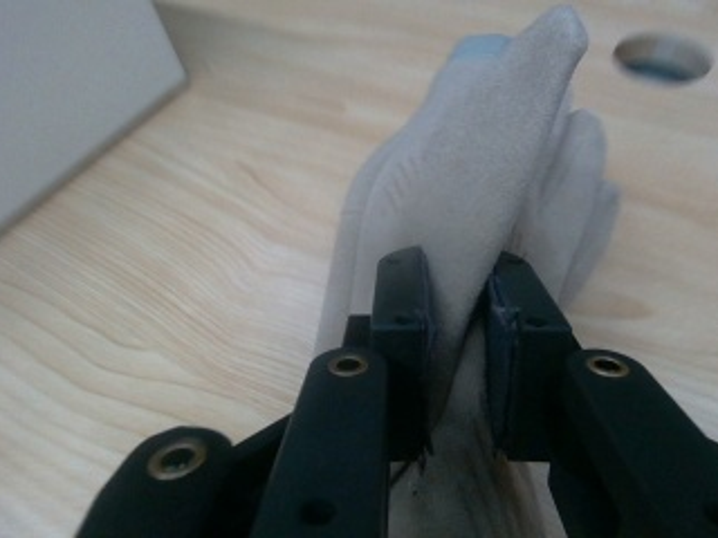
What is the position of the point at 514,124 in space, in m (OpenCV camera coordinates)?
(0.033, -0.030, 0.099)

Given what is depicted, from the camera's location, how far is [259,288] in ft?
0.65

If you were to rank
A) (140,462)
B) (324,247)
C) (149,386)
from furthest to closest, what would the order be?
1. (324,247)
2. (149,386)
3. (140,462)

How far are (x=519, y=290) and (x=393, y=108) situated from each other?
19.2cm

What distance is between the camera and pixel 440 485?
0.281ft

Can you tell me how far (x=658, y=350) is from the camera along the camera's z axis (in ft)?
0.52

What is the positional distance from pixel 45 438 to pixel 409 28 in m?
0.28

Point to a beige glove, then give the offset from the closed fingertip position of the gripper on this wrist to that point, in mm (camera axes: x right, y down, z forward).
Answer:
(488,191), offset (7, -22, -15)

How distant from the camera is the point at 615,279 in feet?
0.58

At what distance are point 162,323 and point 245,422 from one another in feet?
0.18

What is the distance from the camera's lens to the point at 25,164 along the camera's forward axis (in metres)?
0.23

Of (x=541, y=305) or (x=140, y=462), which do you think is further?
(x=541, y=305)

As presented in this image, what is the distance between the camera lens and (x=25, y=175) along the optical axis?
234 mm

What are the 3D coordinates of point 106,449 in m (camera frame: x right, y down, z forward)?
(-0.083, 0.060, 0.167)

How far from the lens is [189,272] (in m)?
0.21

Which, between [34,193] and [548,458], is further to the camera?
[34,193]

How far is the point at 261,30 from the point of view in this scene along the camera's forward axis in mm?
319

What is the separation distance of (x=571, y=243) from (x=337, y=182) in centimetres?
12.6
